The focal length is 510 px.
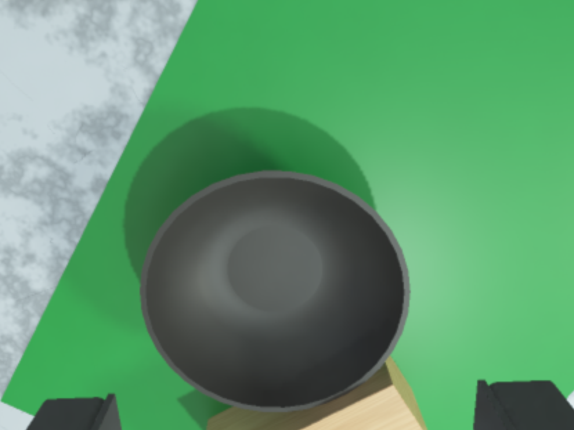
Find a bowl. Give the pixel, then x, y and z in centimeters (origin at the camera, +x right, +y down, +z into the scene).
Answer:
(274, 291), at (-0.8, 4.5, 30.0)

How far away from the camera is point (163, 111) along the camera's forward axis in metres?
0.269

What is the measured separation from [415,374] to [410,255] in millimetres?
82

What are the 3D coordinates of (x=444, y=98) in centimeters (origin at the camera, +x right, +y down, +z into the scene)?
(8.1, -6.0, 27.0)

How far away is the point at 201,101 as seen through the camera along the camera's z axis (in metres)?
0.268

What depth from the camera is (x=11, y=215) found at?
0.287m

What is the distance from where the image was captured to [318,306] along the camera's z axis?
0.995ft

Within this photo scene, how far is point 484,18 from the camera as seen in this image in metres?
0.258

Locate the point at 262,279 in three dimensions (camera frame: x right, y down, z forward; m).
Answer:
(-0.015, 0.038, 0.298)

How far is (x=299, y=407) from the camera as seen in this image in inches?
11.07

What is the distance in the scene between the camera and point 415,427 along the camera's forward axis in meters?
0.277

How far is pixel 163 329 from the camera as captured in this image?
272 millimetres
